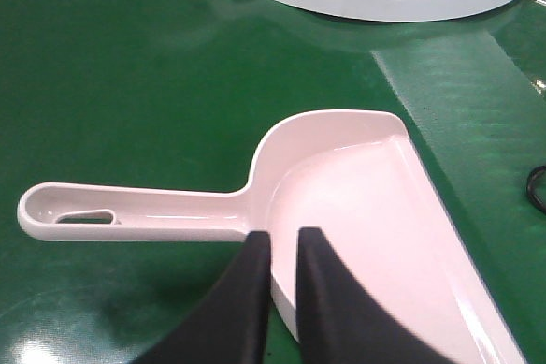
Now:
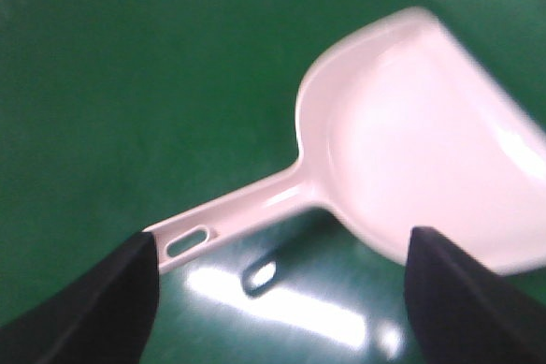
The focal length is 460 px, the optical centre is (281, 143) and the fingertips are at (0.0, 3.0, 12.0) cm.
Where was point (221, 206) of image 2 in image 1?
[145, 196]
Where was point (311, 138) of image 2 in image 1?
[265, 173]
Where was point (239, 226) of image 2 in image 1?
[154, 225]
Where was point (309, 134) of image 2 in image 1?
[265, 168]
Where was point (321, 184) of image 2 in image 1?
[252, 224]
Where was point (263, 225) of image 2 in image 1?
[179, 236]
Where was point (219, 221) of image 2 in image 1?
[135, 211]
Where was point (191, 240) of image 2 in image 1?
[90, 220]
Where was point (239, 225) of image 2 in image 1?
[154, 224]
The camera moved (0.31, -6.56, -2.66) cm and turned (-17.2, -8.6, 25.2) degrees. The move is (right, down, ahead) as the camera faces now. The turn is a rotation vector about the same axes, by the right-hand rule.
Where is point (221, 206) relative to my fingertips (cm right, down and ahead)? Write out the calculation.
Same point in image 1: (145, 196)
Lens distortion: small
Without the rotation = (145, 196) rotated by (17.2, 8.6, -25.2) degrees = (221, 98)
Disparity in y = 98 - 206 = -108 px
Pixels from centre = 98 - 143 = -45 px
Depth = (focal length × move down - pixels from centre × move ahead) / disparity = (460 × (-6.56) - (-45) × (-2.66)) / (-108) = (-3017.6 - 119.7) / (-108) = -3137.3 / (-108) = 29.0 cm
Right of the camera = (x - centre x) × depth / focal length = (221 - 281) × 29.0 / 460 = -3.8 cm
Down from the camera = (y - centre y) × depth / focal length = (206 - 143) × 29.0 / 460 = 4.0 cm
Offset = (right, down, depth) - fingertips = (-3.8, 4.0, 29.0) - (0.0, 3.0, 12.0) = (-3.8, 1.0, 17.0) cm
Would closing now pinch that exact spot? no
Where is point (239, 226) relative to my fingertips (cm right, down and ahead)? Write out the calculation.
Same point in image 1: (154, 225)
Lens distortion: small
Without the rotation = (154, 225) rotated by (17.2, 8.6, -25.2) degrees = (241, 119)
Disparity in y = 119 - 226 = -107 px
Pixels from centre = 119 - 143 = -24 px
Depth = (focal length × move down - pixels from centre × move ahead) / disparity = (460 × (-6.56) - (-24) × (-2.66)) / (-107) = (-3017.6 - 63.84) / (-107) = -3081.44 / (-107) = 28.8 cm
Right of the camera = (x - centre x) × depth / focal length = (239 - 281) × 28.8 / 460 = -2.6 cm
Down from the camera = (y - centre y) × depth / focal length = (226 - 143) × 28.8 / 460 = 5.2 cm
Offset = (right, down, depth) - fingertips = (-2.6, 5.2, 28.8) - (0.0, 3.0, 12.0) = (-2.6, 2.2, 16.8) cm
Would closing now pinch that exact spot? no
